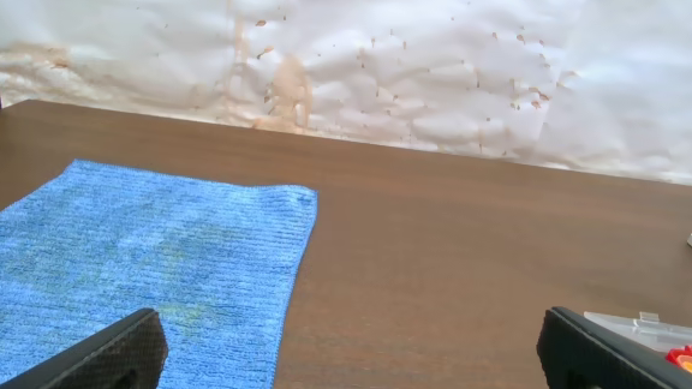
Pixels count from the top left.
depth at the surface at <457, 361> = 29 cm.
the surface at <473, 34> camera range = 54 cm.
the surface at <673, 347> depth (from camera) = 32 cm.
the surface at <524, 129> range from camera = 59 cm.
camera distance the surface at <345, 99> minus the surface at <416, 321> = 27 cm.
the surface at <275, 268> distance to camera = 35 cm.
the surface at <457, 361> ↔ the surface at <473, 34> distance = 44 cm.
